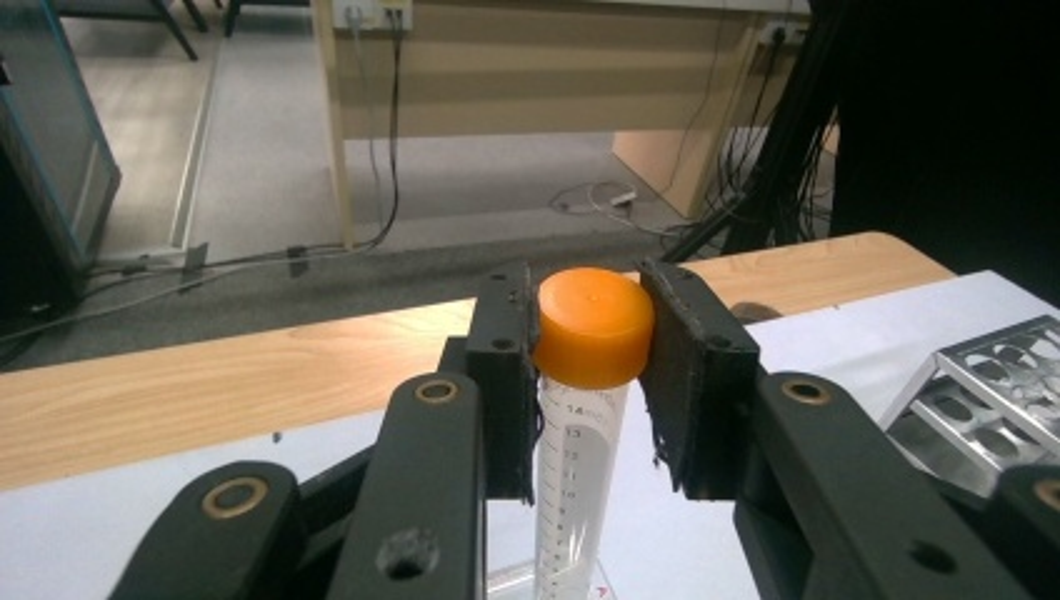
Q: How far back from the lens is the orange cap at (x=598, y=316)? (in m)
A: Approximately 0.089 meters
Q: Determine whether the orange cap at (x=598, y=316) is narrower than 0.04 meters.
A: Yes
